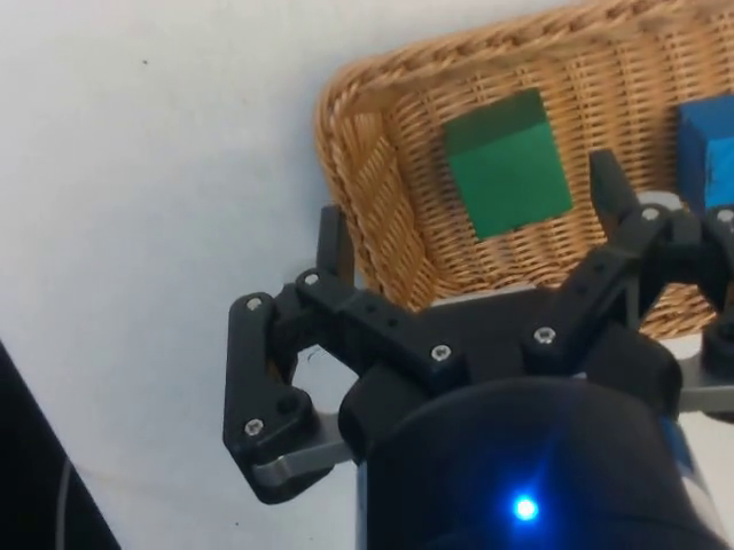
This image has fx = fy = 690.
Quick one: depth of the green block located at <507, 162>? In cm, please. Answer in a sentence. From the lens, the green block located at <507, 162> is about 33.0cm away.
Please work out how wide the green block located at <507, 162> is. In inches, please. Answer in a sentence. Side to side, the width of the green block located at <507, 162> is about 1.9in.
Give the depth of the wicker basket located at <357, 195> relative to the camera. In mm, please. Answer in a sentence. The wicker basket located at <357, 195> sits 353mm from the camera.
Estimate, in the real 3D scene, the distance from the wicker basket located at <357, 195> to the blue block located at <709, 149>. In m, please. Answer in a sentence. The Euclidean distance from the wicker basket located at <357, 195> to the blue block located at <709, 149> measures 0.167m.
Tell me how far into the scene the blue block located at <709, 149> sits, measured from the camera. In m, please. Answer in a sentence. The estimated depth of the blue block located at <709, 149> from the camera is 0.327m.
